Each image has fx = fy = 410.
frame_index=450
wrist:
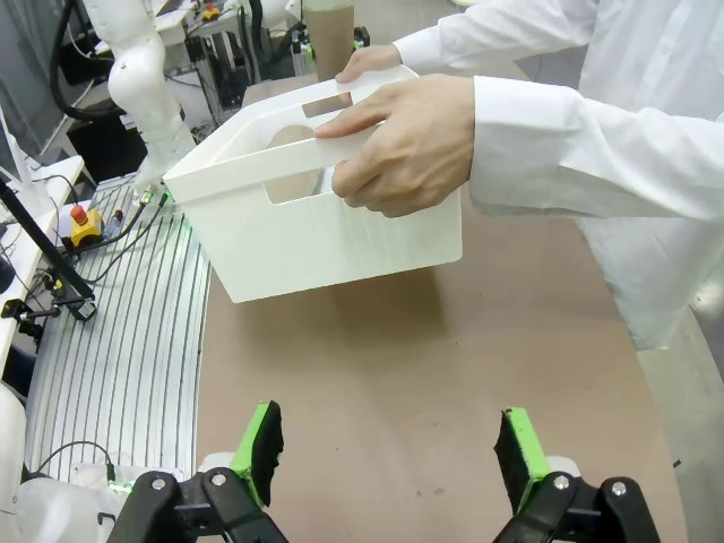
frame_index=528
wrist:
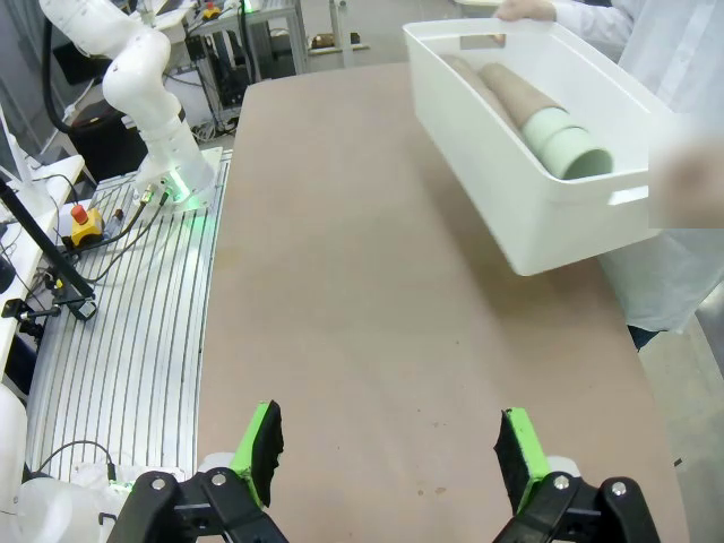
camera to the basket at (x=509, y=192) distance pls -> about 362 mm
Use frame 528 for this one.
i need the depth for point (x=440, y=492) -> about 407 mm
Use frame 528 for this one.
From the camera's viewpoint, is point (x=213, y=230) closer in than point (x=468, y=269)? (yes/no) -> no
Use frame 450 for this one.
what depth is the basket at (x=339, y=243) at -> about 388 mm
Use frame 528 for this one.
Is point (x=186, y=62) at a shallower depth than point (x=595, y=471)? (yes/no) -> no
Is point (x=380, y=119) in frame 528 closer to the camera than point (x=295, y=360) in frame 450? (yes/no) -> no
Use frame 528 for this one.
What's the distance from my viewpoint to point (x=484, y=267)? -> about 575 mm
